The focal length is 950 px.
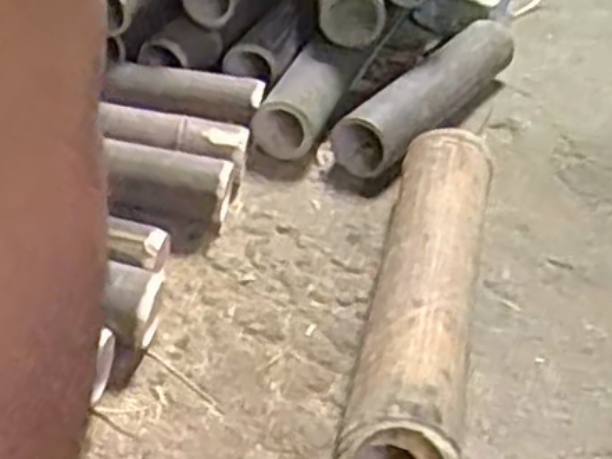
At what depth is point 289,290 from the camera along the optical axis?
819 mm

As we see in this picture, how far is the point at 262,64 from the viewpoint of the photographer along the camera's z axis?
100.1cm

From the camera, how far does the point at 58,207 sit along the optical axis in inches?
13.43

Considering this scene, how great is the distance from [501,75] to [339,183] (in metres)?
0.319

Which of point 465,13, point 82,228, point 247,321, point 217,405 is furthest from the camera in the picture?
point 465,13

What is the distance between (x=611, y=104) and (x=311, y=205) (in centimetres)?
45.1

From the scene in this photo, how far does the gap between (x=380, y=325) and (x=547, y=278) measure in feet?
0.832

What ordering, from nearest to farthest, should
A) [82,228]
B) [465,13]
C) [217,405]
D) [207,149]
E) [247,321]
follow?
[82,228]
[217,405]
[247,321]
[207,149]
[465,13]

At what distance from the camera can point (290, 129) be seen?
922mm

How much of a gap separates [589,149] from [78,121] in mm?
811

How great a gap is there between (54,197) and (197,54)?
69.5cm

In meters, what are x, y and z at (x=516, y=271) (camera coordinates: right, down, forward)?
(0.191, 0.038, 0.888)

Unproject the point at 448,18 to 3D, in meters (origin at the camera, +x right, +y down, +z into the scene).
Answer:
(0.178, -0.264, 1.204)

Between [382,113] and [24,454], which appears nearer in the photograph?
[24,454]

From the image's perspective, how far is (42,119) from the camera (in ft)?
1.042

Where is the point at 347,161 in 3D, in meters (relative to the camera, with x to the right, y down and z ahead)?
(0.044, -0.072, 1.011)

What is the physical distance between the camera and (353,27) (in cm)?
102.0

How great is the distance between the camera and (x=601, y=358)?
0.801 meters

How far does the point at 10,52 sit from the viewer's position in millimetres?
294

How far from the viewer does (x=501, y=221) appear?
920 mm

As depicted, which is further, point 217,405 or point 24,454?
point 217,405

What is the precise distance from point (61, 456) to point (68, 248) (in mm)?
91

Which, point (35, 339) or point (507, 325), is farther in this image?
point (507, 325)
